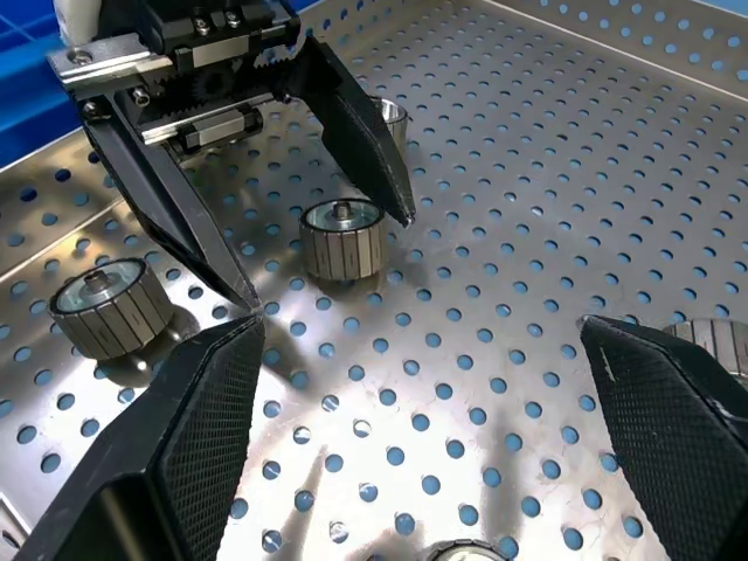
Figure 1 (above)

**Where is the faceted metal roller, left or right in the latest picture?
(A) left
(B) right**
A

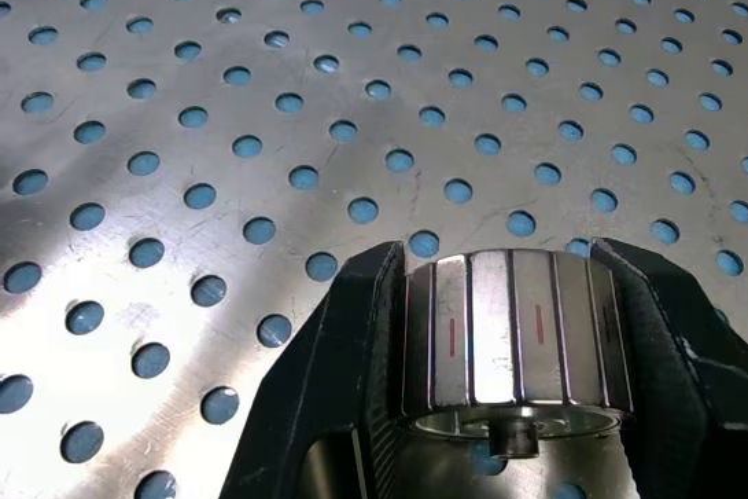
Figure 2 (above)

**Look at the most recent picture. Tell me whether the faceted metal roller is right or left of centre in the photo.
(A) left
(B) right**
B

